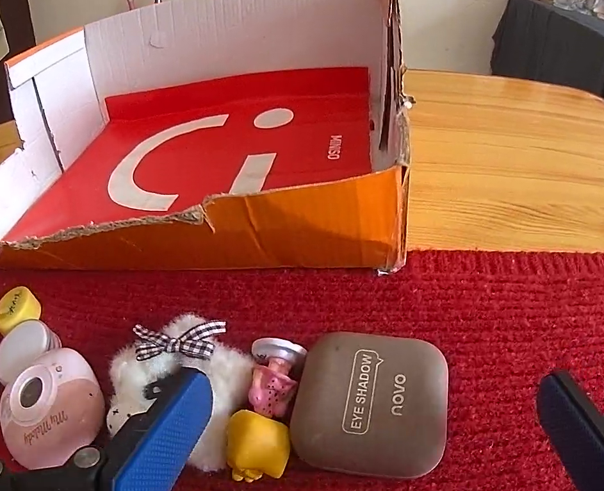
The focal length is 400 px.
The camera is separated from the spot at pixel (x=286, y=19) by 11.2 inches.
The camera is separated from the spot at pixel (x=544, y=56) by 30.1 inches.
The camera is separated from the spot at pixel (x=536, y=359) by 5.1 inches.
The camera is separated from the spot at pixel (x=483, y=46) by 43.4 inches.
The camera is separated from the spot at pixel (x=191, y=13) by 11.4 inches.
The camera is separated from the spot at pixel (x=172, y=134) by 12.2 inches.
